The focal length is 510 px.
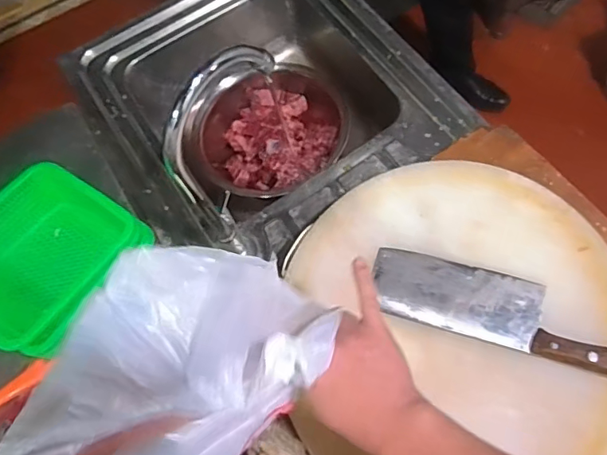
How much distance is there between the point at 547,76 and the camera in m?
1.66

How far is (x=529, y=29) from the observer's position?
167.1cm

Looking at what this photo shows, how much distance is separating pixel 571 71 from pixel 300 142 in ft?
4.11

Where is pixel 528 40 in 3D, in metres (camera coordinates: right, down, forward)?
(0.813, -0.673, 1.676)

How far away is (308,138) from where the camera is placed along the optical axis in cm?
88.5

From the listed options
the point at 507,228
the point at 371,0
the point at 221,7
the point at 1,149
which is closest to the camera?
the point at 507,228

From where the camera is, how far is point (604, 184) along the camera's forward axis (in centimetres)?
160.5

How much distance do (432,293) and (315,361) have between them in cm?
24.8

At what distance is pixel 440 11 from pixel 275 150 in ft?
3.41

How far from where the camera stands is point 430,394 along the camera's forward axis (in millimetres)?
580

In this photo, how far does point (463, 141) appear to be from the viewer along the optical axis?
0.71 metres

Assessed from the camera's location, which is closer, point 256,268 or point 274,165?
point 256,268

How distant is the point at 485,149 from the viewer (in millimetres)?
687

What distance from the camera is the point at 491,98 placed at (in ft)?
5.32

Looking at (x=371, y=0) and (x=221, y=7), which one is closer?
(x=221, y=7)

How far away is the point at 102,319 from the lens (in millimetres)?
398

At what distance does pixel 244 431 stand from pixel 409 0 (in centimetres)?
156.5

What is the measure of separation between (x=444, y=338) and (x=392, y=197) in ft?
0.61

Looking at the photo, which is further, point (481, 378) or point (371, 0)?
point (371, 0)

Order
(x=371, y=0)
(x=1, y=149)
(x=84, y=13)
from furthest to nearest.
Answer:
(x=84, y=13) → (x=371, y=0) → (x=1, y=149)

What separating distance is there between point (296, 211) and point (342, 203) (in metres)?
0.11

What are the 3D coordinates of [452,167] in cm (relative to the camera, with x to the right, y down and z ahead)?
(19.9, -8.0, 64.8)

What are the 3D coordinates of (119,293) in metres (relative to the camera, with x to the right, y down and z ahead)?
(-0.130, 0.046, 0.399)
